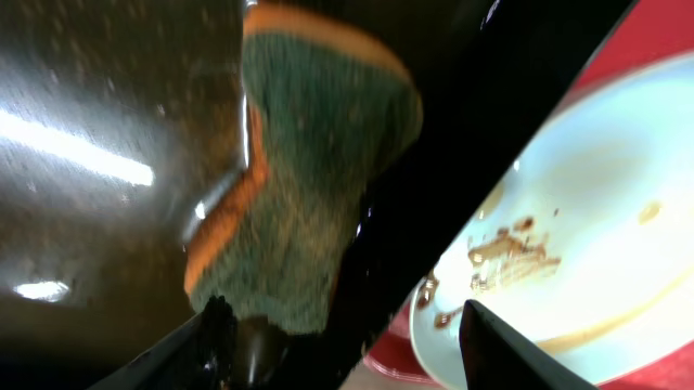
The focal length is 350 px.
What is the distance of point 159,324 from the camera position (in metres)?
0.149

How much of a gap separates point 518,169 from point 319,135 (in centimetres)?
9.1

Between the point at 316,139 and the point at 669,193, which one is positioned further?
the point at 669,193

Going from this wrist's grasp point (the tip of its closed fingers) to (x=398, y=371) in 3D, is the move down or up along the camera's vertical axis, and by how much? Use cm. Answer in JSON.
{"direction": "down", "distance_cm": 6.1}

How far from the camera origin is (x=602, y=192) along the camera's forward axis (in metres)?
0.151

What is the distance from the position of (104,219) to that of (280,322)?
0.070 m

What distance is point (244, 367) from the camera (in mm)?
162

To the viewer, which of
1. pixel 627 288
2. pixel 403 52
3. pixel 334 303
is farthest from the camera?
pixel 627 288

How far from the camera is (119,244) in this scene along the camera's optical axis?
12.6 centimetres

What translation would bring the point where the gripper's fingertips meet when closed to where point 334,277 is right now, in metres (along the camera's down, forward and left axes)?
(-0.007, 0.020, 0.003)

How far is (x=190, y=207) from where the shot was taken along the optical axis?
123 millimetres

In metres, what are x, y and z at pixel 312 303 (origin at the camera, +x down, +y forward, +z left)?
(0.035, 0.115, 0.011)

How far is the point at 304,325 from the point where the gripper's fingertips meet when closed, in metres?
0.029

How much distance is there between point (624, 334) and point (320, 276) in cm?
19.9

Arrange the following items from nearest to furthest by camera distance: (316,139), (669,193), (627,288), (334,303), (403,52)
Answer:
1. (316,139)
2. (403,52)
3. (334,303)
4. (669,193)
5. (627,288)

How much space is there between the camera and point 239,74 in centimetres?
10.3

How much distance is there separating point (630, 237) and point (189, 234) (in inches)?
7.90

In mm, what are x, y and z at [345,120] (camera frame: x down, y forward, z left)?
(-18, 83, 1)

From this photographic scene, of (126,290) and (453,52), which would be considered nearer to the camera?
(453,52)

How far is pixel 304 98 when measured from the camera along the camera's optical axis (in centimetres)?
8.0

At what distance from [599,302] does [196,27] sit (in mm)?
233

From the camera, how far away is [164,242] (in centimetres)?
12.8

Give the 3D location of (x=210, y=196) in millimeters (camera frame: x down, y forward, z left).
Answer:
(0, 122, 47)

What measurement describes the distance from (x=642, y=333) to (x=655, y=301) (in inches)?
0.78

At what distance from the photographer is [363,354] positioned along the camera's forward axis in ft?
0.382

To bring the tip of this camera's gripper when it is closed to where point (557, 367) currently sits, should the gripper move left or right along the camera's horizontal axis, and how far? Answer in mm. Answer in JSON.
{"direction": "right", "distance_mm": 38}

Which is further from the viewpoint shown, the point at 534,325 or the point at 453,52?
the point at 534,325
